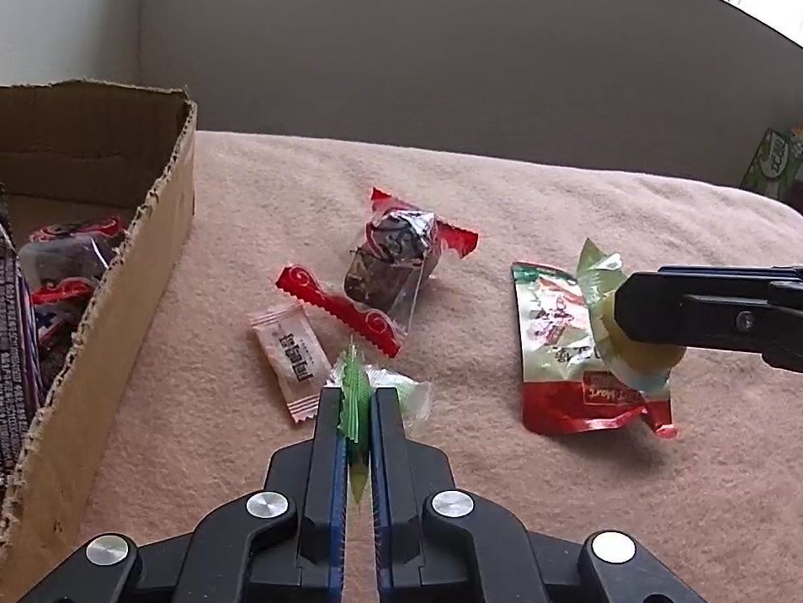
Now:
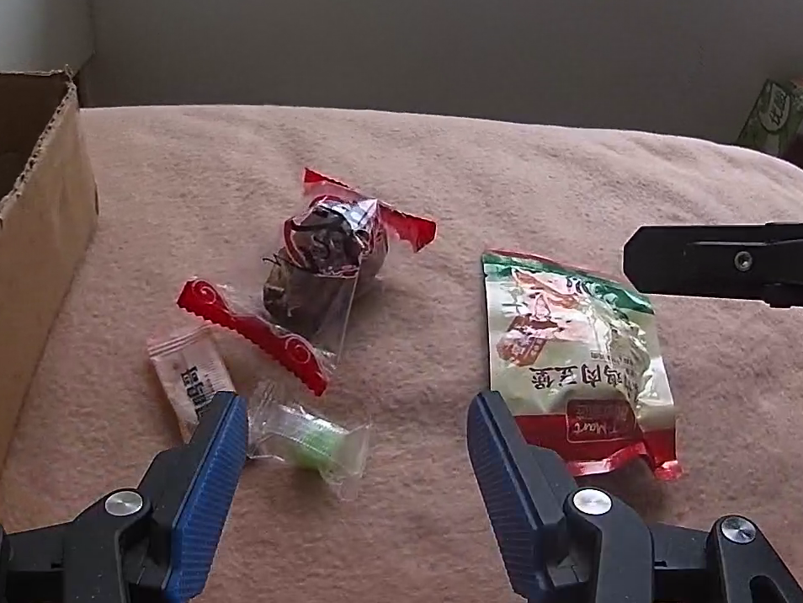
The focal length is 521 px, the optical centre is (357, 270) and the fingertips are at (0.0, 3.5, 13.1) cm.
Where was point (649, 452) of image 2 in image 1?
[650, 417]
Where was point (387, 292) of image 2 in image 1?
[438, 289]
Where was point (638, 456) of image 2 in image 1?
[641, 419]
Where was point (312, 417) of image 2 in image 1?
[388, 372]
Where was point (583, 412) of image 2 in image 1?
[596, 381]
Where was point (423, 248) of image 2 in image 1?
[466, 256]
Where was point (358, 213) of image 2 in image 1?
[421, 222]
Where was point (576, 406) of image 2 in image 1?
[591, 376]
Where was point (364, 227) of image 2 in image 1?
[426, 233]
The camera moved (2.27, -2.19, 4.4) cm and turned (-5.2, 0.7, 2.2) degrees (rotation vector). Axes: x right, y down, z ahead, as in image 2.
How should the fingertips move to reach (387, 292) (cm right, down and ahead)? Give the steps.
Match in image 1: (438, 289)
Lens distortion: small
Corrected for the turn = (438, 289) rotated by (5.2, -0.7, -2.2) degrees = (431, 239)
Parallax in y = 239 - 292 = -53 px
Pixels from centre = 239 - 270 = -31 px
Depth = (focal length * move down - pixels from centre * move ahead) / parallax = (521 * (-2.19) - (-31) * 4.4) / (-53) = (-1140.99 - (-136.4)) / (-53) = -1004.59 / (-53) = 19.0 cm
Right of the camera = (x - centre x) * depth / focal length = (387 - 357) * 19.0 / 521 = 1.1 cm
Down from the camera = (y - centre y) * depth / focal length = (292 - 270) * 19.0 / 521 = 0.8 cm
Offset = (right, down, depth) - fingertips = (1.1, 0.8, 19.0) - (0.0, 3.5, 13.1) = (1.1, -2.7, 5.9) cm
Between the fingers? no
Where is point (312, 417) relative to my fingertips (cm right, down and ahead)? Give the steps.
Match in image 1: (388, 372)
Lens distortion: small
Corrected for the turn = (388, 372) rotated by (5.2, -0.7, -2.2) degrees = (384, 322)
Parallax in y = 322 - 417 = -95 px
Pixels from centre = 322 - 270 = 52 px
Depth = (focal length * move down - pixels from centre * move ahead) / parallax = (521 * (-2.19) - 52 * 4.4) / (-95) = (-1140.99 - 228.8) / (-95) = -1369.79 / (-95) = 14.4 cm
Right of the camera = (x - centre x) * depth / focal length = (312 - 357) * 14.4 / 521 = -1.2 cm
Down from the camera = (y - centre y) * depth / focal length = (417 - 270) * 14.4 / 521 = 4.1 cm
Offset = (right, down, depth) - fingertips = (-1.2, 4.1, 14.4) - (0.0, 3.5, 13.1) = (-1.2, 0.6, 1.3) cm
Between the fingers? maybe
